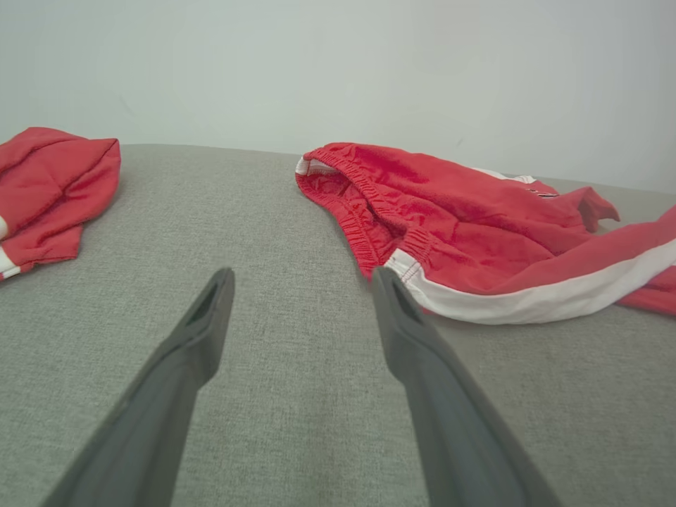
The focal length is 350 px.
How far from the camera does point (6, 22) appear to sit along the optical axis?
1.582ft

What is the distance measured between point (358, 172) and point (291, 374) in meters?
0.19

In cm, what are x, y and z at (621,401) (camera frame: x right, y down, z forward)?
(16.6, 8.7, 20.7)

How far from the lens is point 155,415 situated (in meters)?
0.06

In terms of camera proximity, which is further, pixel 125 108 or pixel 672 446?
pixel 125 108

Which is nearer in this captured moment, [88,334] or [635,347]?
[88,334]

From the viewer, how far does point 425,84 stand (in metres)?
0.59

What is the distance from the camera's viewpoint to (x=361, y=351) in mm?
208

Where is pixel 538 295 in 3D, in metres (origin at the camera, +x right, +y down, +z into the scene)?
(0.118, 0.025, 0.213)

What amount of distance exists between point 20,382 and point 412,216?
0.29m

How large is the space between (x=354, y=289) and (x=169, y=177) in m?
0.25

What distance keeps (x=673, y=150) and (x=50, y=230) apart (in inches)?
37.44

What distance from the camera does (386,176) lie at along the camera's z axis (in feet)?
1.11

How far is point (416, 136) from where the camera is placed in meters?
0.63

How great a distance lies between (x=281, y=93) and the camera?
22.69 inches

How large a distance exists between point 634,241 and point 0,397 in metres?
0.41

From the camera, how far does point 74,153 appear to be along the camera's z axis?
287 mm

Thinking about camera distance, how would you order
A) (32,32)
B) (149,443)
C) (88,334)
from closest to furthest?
(149,443), (88,334), (32,32)

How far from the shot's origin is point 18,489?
13.3 cm

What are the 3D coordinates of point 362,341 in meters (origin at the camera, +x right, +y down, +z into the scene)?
(0.015, 0.055, 0.213)

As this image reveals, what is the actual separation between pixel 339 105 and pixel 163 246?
43.8cm

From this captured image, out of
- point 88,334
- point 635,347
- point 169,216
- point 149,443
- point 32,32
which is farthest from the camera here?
point 32,32
